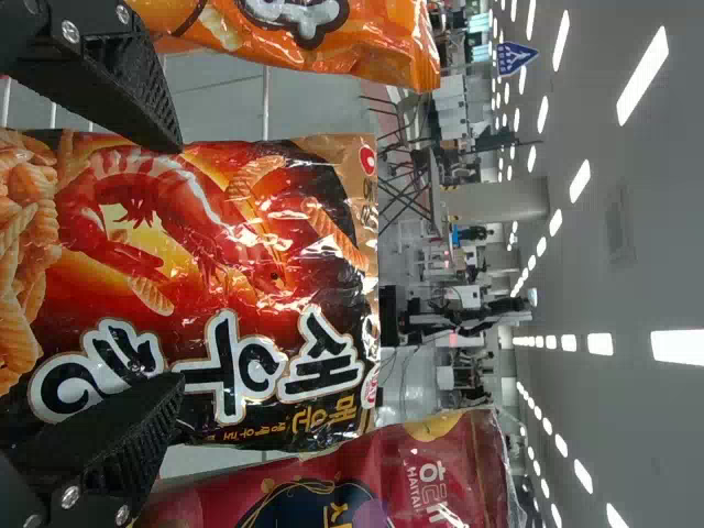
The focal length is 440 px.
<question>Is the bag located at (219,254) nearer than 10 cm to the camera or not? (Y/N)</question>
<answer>N.</answer>
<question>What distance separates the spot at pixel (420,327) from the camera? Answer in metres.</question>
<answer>4.282 m.</answer>
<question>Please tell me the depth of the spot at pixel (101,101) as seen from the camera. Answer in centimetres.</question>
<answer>12.3 cm.</answer>
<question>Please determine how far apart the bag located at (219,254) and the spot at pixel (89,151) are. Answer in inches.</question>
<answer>2.8 in.</answer>
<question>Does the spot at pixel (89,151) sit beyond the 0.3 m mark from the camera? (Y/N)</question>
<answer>N.</answer>
